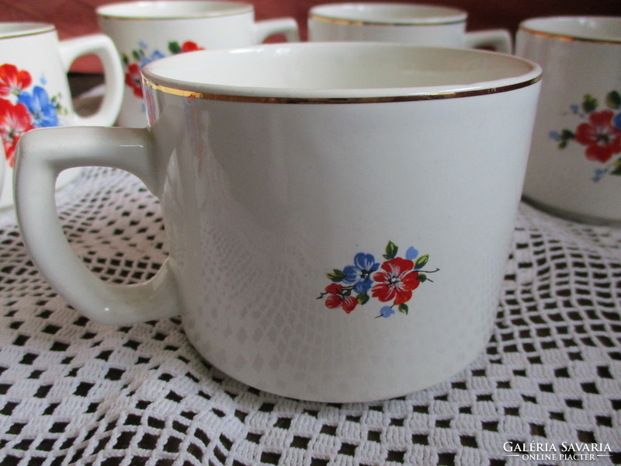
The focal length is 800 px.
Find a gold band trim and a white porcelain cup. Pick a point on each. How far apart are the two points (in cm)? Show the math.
Gold band trim: pixel (338, 99), depth ≈ 16.0 cm
White porcelain cup: pixel (312, 210), depth ≈ 17.0 cm
Gap across the image ≈ 2.3 cm
Depth gap = 17.0 − 16.0 = 1.0 cm
Straight-line distance = √(gap across the image² + depth gap²) = √(2.3² + 1.0²) = 2.5 cm
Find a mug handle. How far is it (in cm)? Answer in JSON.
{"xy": [52, 237], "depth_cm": 19.4}
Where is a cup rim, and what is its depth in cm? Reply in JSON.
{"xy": [337, 95], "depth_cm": 16.0}
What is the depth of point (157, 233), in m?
0.277
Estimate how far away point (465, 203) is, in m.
0.177
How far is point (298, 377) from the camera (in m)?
0.192
